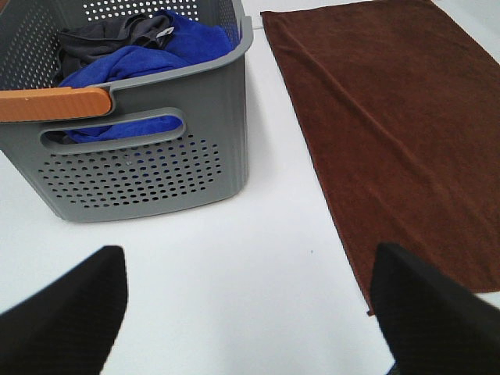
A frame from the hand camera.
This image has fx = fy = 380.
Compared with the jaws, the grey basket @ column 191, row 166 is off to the left.
